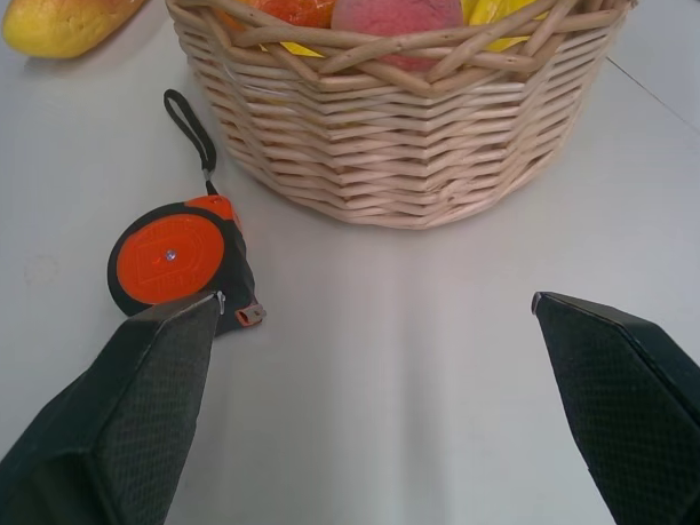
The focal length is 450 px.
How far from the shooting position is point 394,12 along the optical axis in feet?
0.616

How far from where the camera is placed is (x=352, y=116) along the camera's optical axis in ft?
0.489

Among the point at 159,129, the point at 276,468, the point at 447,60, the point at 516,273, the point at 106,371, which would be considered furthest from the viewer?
the point at 159,129

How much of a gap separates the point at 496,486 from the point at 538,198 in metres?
0.132

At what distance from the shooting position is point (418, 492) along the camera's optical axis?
6.34 inches

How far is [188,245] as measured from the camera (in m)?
0.186

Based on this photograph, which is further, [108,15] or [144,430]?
[108,15]

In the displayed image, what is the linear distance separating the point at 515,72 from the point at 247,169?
0.413 feet

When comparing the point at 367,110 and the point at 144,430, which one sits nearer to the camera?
the point at 144,430

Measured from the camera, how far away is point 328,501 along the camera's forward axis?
0.160 meters

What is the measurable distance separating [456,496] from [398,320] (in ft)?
0.230

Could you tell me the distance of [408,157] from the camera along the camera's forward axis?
16.5 cm

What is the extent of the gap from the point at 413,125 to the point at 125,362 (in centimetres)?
11.7

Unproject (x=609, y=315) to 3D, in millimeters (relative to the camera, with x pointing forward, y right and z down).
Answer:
(78, 45, 9)

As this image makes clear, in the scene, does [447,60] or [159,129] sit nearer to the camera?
[447,60]

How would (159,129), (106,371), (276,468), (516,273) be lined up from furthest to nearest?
(159,129) > (516,273) > (276,468) > (106,371)

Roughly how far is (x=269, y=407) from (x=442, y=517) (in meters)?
0.074

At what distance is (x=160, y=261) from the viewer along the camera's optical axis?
0.183 meters

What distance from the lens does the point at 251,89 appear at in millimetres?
156

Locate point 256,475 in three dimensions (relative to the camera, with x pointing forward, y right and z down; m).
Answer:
(0.164, -0.034, 0.078)

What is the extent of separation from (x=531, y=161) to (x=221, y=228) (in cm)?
14.0

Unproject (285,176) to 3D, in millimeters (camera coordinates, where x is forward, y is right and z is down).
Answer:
(197, -28, -37)

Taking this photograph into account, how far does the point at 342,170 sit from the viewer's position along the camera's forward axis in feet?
0.582
